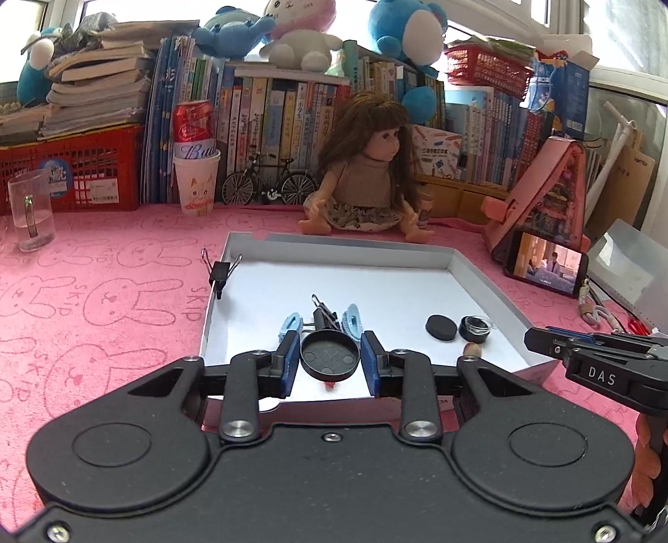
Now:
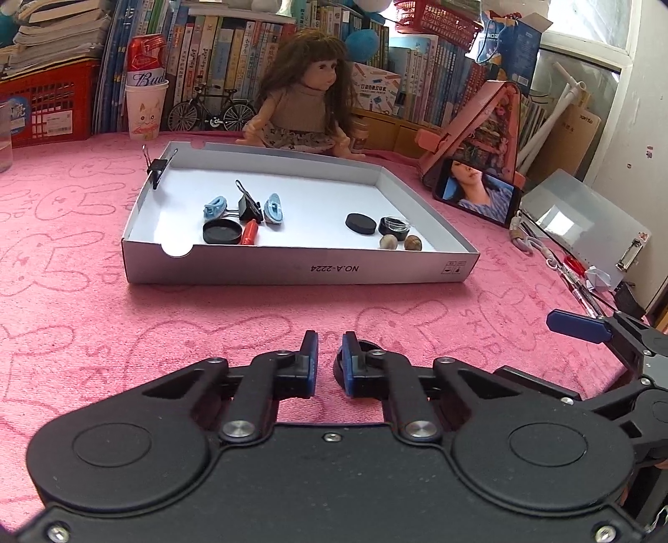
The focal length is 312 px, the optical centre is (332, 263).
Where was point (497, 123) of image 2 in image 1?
[565, 186]
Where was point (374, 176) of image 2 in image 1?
[446, 259]
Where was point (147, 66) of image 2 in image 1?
[196, 137]
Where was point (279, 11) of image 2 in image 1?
[330, 69]
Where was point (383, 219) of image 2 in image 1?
[463, 320]
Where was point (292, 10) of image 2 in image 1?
[344, 68]
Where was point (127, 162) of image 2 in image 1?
[183, 249]
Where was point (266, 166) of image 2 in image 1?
[336, 257]
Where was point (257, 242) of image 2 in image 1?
hidden
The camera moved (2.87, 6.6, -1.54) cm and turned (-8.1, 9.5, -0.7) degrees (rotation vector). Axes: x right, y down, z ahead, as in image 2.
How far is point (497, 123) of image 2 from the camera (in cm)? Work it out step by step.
Same point in image 1: (565, 186)
Lens distortion: too large to triangulate
Depth by eye ≈ 46.6 cm
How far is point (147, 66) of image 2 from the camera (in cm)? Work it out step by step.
Same point in image 1: (196, 137)
Lens distortion: too large to triangulate
Depth by eye ≈ 34.9 cm
